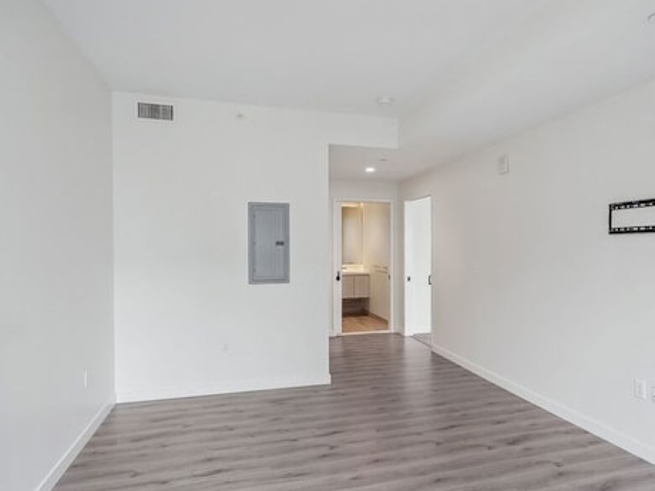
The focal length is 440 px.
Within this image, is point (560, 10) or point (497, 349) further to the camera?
point (497, 349)

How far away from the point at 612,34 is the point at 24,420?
3.51 m

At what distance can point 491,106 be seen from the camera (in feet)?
10.4

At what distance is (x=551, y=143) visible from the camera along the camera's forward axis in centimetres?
351

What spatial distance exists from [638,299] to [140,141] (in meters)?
4.18

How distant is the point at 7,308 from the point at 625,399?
12.0 feet

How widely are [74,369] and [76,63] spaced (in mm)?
2059

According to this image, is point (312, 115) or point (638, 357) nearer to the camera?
point (638, 357)

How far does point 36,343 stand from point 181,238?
1.82m

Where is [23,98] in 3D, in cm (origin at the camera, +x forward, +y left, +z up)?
(237, 152, 74)

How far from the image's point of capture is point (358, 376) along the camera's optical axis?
184 inches

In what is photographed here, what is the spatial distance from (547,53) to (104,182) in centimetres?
344

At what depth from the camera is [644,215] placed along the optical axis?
8.68ft

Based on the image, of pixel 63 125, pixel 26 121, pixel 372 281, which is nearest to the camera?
pixel 26 121

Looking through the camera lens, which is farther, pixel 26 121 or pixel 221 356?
pixel 221 356

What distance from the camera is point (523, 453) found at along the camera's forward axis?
9.19ft

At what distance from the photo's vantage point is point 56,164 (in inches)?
110

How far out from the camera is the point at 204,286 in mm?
4234

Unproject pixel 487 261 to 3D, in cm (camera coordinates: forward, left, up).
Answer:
(446, -170, -17)

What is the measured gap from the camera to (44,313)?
2595mm

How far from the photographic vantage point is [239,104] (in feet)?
14.1

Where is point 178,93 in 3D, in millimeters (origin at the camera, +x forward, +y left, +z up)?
(4046, 1306, 1358)

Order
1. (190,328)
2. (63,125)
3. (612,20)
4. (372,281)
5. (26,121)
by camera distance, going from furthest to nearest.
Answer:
1. (372,281)
2. (190,328)
3. (63,125)
4. (26,121)
5. (612,20)
